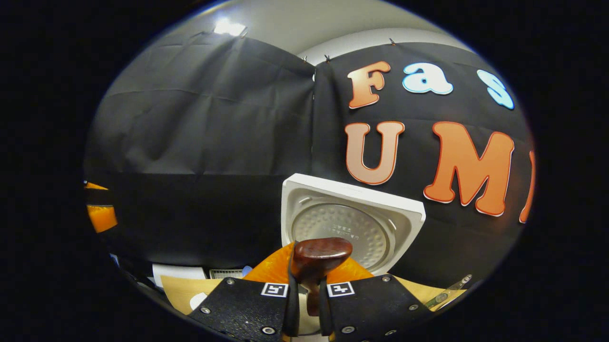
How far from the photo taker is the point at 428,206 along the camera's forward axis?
1.274ft

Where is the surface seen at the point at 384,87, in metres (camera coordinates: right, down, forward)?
(0.326, -0.407, 0.471)

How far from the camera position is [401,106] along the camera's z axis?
43.7 centimetres

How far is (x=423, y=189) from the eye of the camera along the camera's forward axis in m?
0.411

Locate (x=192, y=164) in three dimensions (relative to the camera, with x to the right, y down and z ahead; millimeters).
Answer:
(-503, -50, 538)

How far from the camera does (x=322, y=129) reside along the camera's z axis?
2.396 feet

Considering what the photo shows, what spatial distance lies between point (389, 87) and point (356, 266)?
2.220 ft

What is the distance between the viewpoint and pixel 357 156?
0.611m

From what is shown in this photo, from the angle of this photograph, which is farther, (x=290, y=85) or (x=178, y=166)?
(x=290, y=85)

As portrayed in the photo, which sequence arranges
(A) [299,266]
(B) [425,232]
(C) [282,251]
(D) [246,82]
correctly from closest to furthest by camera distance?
(A) [299,266] < (C) [282,251] < (B) [425,232] < (D) [246,82]

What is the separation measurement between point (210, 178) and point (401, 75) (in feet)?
3.283

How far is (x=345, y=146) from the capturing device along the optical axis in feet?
2.134

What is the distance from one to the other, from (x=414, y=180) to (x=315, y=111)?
0.607m

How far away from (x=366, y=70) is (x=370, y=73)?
0.029 m

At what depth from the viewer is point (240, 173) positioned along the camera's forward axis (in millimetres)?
685

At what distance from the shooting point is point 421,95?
1.240 ft

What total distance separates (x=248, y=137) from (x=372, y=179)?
59.5 cm

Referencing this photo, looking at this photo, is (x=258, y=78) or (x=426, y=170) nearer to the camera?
(x=426, y=170)

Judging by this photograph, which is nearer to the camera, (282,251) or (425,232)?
(282,251)

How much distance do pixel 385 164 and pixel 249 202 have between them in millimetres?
670

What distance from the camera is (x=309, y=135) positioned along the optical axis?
30.82 inches

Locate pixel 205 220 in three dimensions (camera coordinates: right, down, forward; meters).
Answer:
(-0.500, 0.261, 0.609)

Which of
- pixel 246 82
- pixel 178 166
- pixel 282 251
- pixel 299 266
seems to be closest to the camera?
pixel 299 266
